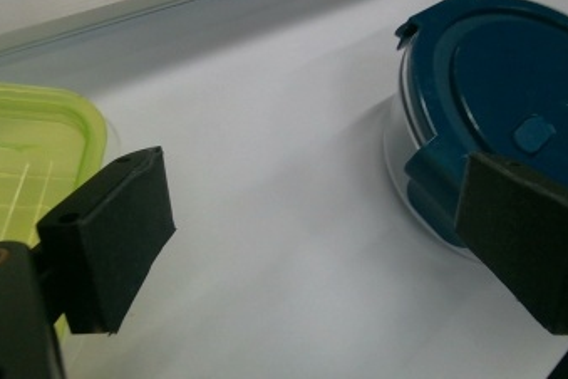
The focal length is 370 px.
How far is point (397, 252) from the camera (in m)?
0.193
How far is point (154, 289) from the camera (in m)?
0.160
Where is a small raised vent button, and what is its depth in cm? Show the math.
Pixel: (535, 131)
Endpoints: (523, 124), (543, 144)
Size in the image = √((543 − 523)² + (144 − 124)²) = 28 px
Physical size ≈ 1.2 cm
Distance = focal length × physical size ÷ size in the image = 370 × 1.2 ÷ 28 = 15.9 cm
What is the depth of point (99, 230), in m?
0.072
